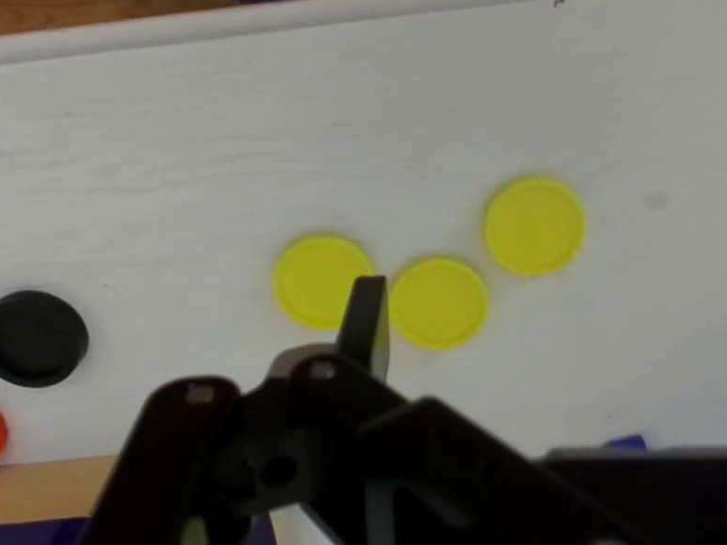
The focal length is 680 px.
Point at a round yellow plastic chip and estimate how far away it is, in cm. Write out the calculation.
Location: (536, 212)
Opposite edges: (484, 226), (584, 226)
Size in the image = 584 − 484 = 100 px
Real size ≈ 3.2 cm
Depth = focal length × real size ÷ size in the image = 680 × 3.2 ÷ 100 = 21.8 cm
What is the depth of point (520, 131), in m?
0.207
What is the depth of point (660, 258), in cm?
22.4
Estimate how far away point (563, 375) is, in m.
0.238
